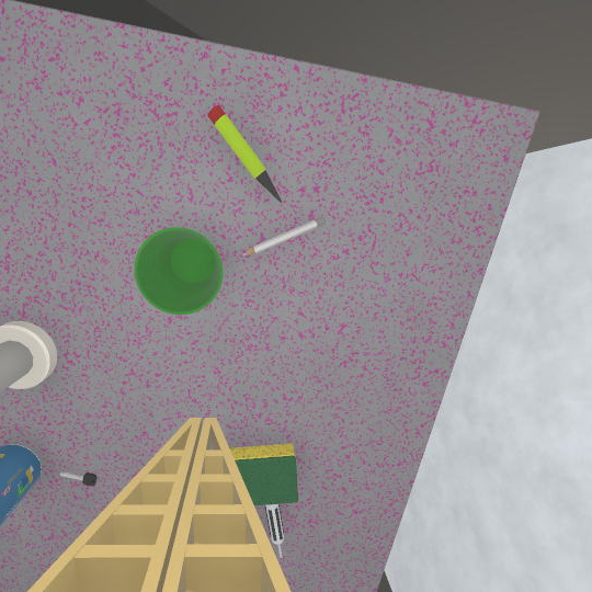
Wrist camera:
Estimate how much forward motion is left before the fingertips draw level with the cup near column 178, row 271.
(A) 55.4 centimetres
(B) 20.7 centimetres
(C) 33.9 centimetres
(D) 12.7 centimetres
(C) 33.9 centimetres
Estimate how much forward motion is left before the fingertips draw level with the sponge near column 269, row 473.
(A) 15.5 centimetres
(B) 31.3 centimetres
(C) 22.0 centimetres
(B) 31.3 centimetres
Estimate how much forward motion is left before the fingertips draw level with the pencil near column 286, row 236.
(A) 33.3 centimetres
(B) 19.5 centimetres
(A) 33.3 centimetres
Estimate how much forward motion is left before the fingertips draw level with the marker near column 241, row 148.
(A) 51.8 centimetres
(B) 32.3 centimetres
(B) 32.3 centimetres
